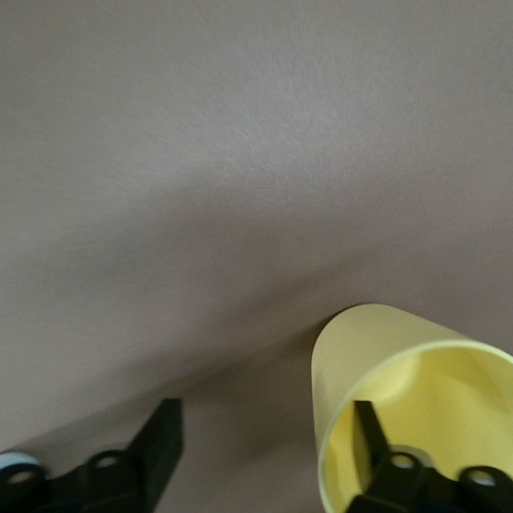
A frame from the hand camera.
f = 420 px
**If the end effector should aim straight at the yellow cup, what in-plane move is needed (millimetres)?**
Right by 81 millimeters; up by 0 millimeters.

